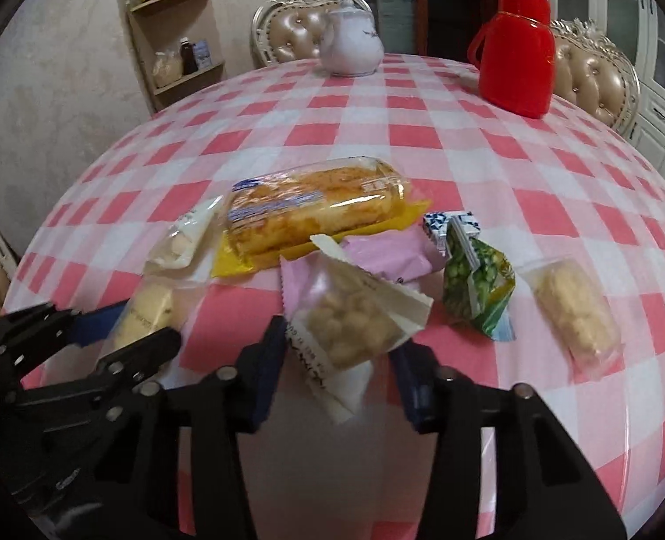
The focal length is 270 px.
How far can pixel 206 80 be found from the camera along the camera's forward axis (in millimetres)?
804

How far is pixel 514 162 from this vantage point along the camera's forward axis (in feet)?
0.68

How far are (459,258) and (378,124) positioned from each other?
222 millimetres

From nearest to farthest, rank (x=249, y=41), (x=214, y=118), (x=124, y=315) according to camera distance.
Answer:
(x=124, y=315) → (x=214, y=118) → (x=249, y=41)

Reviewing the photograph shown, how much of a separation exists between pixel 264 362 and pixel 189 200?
19.2 centimetres

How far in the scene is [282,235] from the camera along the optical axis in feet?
0.45

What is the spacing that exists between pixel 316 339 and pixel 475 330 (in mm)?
82

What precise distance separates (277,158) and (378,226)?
14.7cm

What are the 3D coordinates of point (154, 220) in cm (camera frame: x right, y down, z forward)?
(-16.3, -4.3, 20.5)

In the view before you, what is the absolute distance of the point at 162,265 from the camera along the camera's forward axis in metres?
0.15

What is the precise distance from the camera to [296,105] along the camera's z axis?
326 mm

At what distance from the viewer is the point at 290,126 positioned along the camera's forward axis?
281 mm

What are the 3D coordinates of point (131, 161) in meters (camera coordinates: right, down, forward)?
(-0.319, -0.165, 0.311)

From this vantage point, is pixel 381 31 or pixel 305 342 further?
pixel 381 31

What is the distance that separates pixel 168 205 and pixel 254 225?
145 mm

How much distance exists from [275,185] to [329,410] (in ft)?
0.40

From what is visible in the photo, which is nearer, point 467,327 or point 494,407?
point 494,407

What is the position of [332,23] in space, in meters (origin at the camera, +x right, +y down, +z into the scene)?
(-0.003, -0.421, 0.317)

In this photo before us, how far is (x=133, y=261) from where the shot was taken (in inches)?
6.96

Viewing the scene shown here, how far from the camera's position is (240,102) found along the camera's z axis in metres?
0.38

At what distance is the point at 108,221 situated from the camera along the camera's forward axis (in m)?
0.22

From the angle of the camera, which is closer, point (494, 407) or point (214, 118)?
point (494, 407)

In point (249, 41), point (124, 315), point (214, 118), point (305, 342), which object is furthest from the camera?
point (249, 41)
